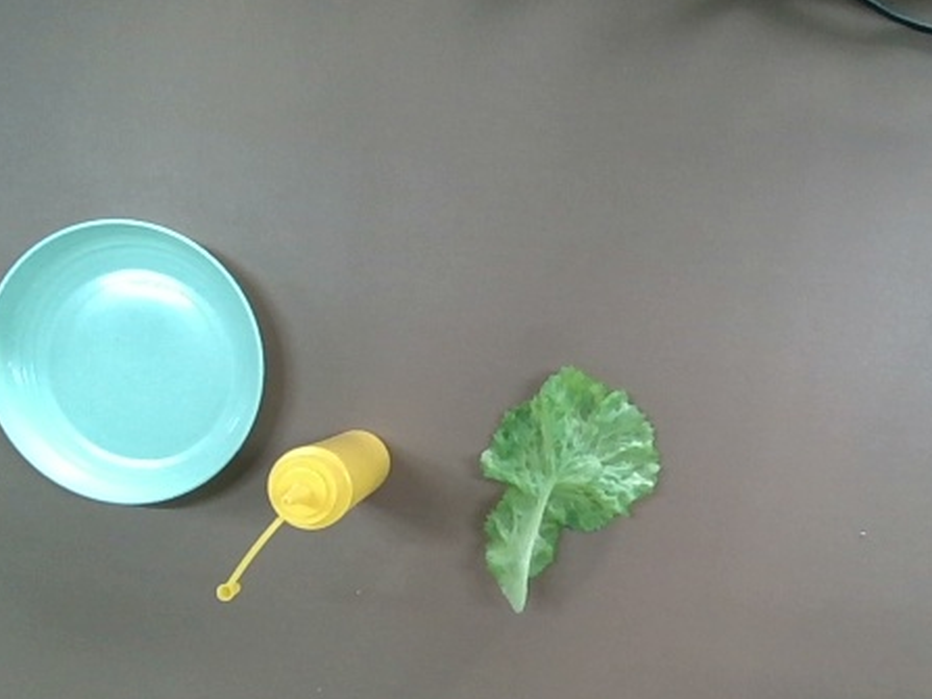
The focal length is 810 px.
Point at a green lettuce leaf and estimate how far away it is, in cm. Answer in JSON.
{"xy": [572, 451], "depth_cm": 57.7}
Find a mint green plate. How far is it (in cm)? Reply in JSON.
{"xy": [121, 351], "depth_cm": 58.2}
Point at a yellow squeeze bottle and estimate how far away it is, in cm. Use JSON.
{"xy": [322, 480], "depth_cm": 44.7}
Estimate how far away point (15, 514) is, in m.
0.60
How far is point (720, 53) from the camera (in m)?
0.57
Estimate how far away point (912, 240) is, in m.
0.58
